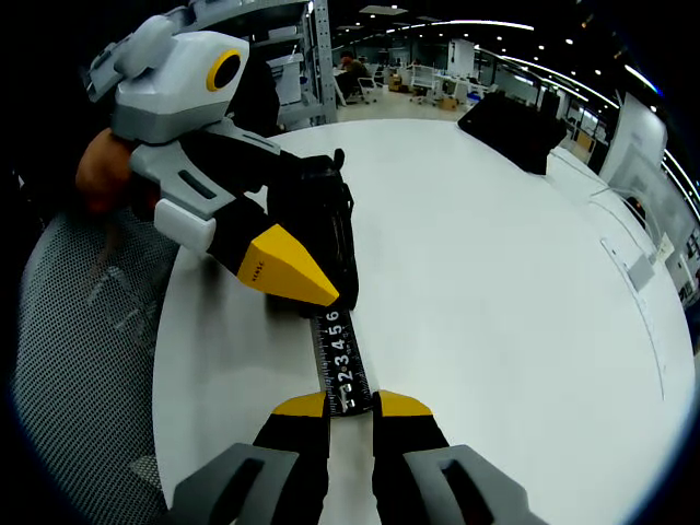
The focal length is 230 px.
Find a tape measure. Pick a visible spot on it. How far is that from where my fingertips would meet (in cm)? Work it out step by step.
Where the fingertips would meet: at (359, 383), depth: about 12.5 cm
Tape measure: at (341, 369), depth: about 12.8 cm
Ahead = object depth - fingertip depth = 12.8 - 12.5 = 0.3 cm
Right of the fingertips: about -1.0 cm
Down from the fingertips: about -0.8 cm
Straight-line distance = sqrt(ahead^2 + right^2 + down^2) = sqrt(0.3^2 + (-1.0)^2 + (-0.8)^2) = 1.3 cm
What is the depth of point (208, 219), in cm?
9.0
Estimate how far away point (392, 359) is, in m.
0.141
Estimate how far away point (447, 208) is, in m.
0.228
